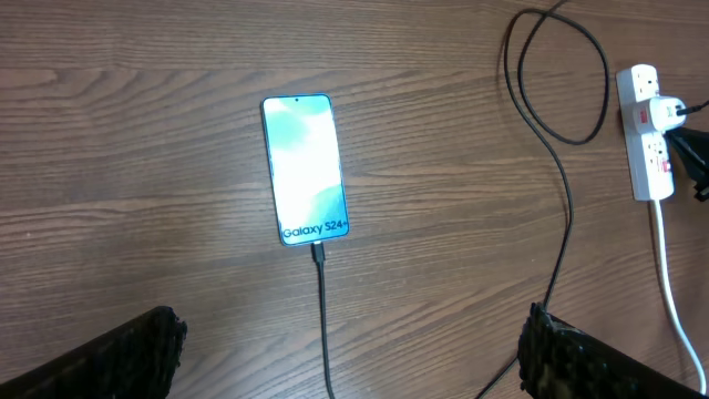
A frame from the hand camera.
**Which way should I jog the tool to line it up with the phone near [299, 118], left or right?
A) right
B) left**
B)

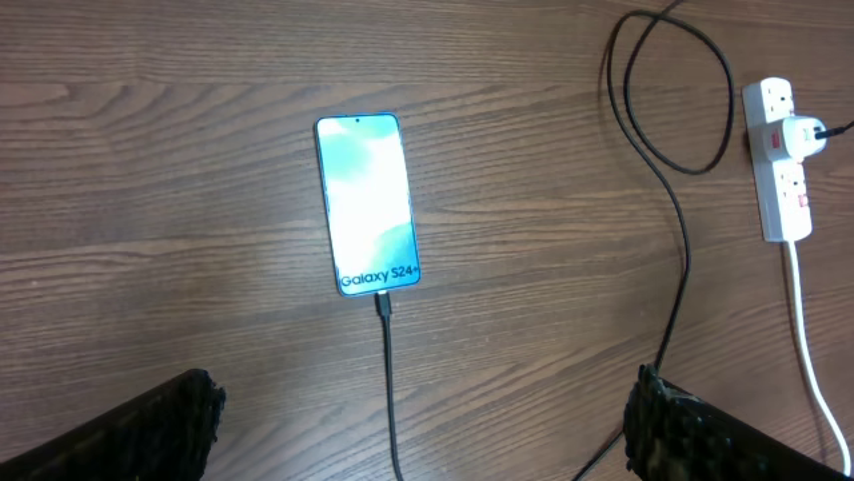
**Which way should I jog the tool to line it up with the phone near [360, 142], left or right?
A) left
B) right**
A)

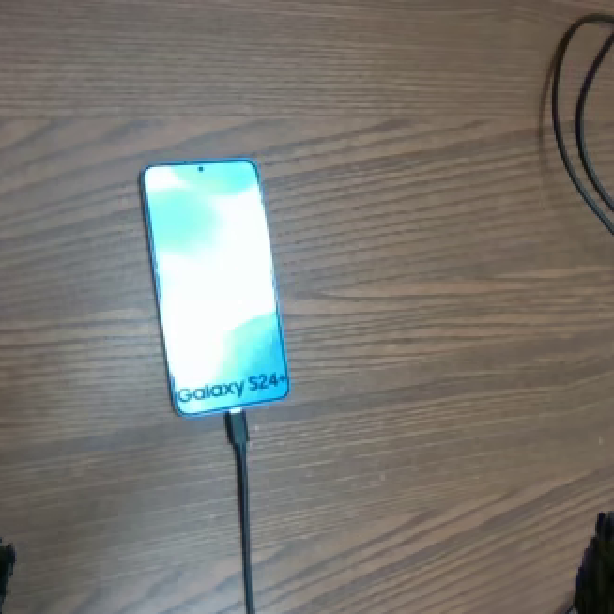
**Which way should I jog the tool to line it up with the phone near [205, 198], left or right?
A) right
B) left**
B)

